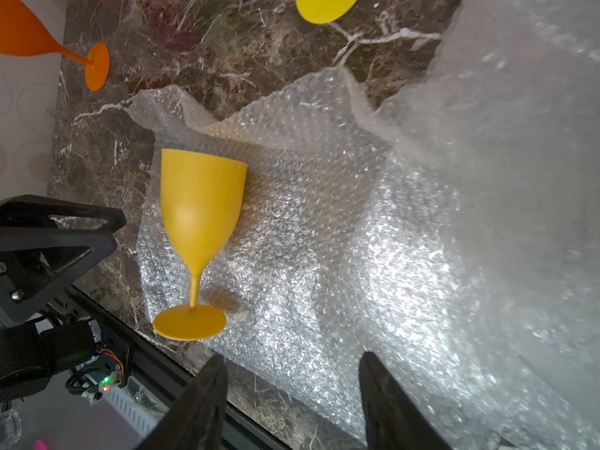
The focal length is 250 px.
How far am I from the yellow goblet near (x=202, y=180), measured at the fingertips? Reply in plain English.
Looks like 18.0 cm.
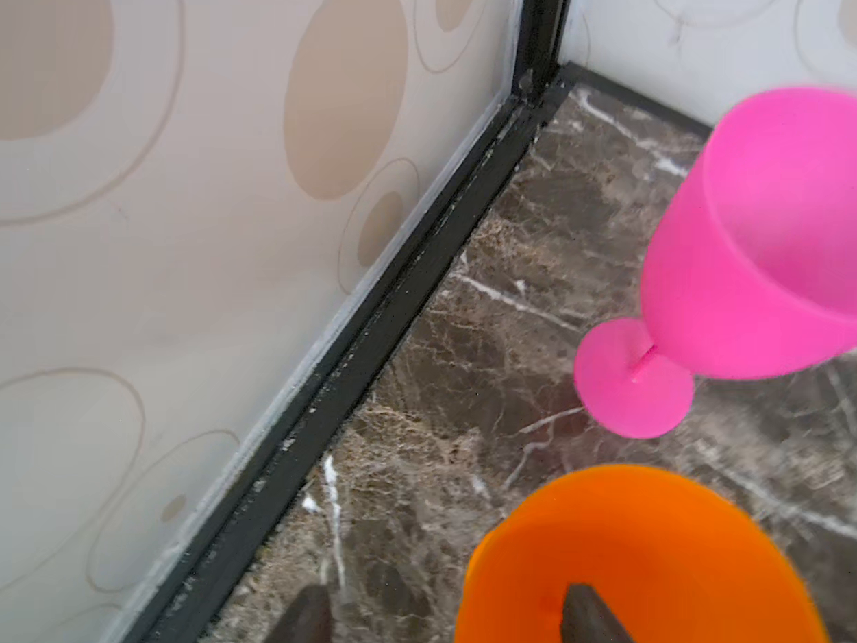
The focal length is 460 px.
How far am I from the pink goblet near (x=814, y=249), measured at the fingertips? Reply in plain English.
Looks like 19.0 cm.
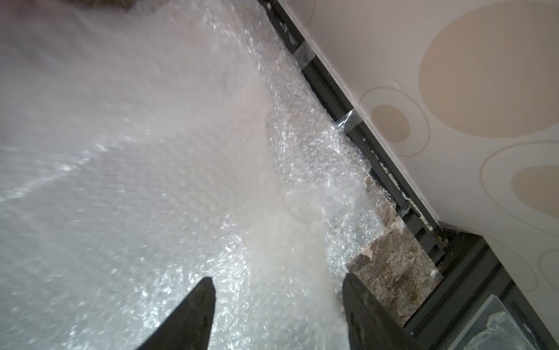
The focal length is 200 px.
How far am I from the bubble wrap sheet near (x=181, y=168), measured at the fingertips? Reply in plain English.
Looks like 13.9 cm.
